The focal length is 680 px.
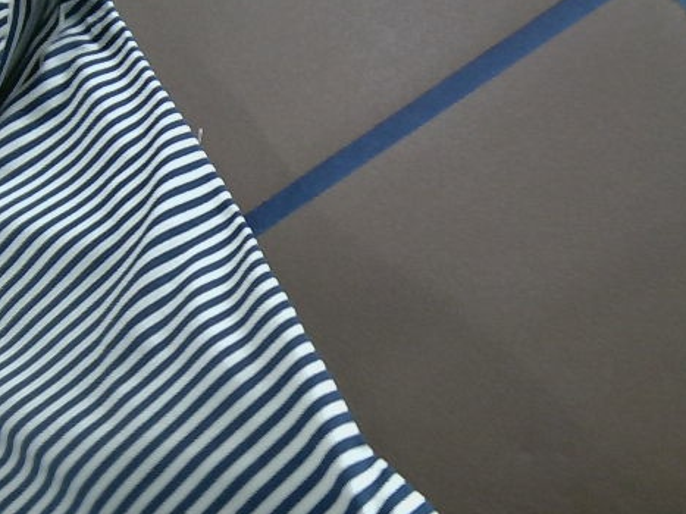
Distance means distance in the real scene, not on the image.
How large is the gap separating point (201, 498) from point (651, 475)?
0.126 metres

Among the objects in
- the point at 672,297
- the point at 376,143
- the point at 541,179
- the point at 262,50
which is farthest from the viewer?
the point at 262,50

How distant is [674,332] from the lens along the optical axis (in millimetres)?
195

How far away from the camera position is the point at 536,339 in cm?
20.6

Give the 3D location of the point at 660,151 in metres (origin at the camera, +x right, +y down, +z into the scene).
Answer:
(0.101, -0.033, 0.211)

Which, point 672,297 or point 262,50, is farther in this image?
point 262,50

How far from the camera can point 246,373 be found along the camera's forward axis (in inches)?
7.83

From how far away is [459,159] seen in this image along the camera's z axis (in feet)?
0.754

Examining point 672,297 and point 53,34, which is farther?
point 53,34

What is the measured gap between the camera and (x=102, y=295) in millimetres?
234

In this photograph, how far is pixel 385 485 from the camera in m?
0.178

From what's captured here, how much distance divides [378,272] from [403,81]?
0.072m

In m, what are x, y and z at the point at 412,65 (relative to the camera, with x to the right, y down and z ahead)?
(0.025, -0.070, 0.246)

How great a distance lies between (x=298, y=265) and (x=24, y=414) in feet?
0.331

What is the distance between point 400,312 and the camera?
22.1 centimetres

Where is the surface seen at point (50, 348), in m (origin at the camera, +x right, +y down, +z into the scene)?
(-0.099, 0.031, 0.235)

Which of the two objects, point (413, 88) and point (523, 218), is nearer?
point (523, 218)

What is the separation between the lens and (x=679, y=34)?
220mm

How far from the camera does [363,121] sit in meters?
0.245

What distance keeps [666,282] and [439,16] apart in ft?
0.408

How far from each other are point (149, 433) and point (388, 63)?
151mm

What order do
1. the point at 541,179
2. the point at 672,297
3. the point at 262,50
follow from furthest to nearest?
1. the point at 262,50
2. the point at 541,179
3. the point at 672,297

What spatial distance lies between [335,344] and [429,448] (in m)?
0.045
